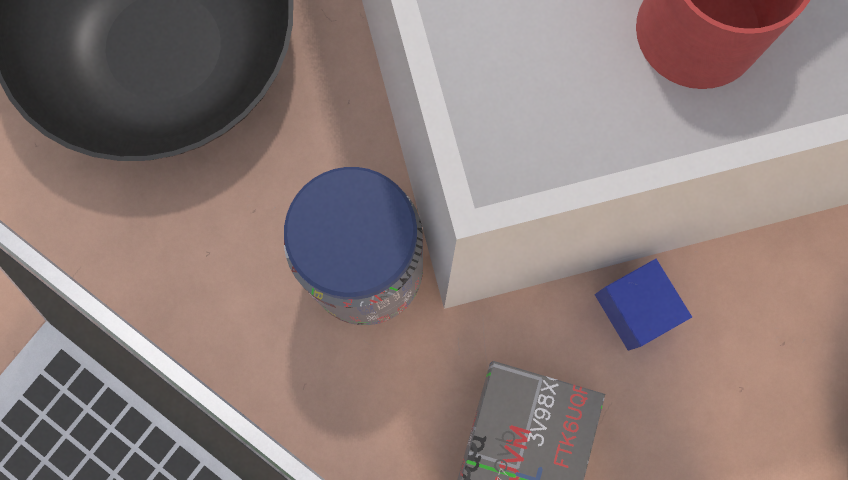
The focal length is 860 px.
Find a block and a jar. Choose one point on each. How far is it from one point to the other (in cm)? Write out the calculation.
Block: at (643, 305), depth ≈ 50.9 cm
Jar: at (355, 244), depth ≈ 43.1 cm
Offset across the image ≈ 16.8 cm
Depth offset = 50.9 - 43.1 = 7.8 cm
Total distance = sqrt(offset across the image^2 + depth offset^2) = sqrt(16.8^2 + 7.8^2) = 18.5 cm
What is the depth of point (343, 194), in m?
0.436
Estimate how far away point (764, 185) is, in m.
0.393
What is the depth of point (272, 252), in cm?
55.0
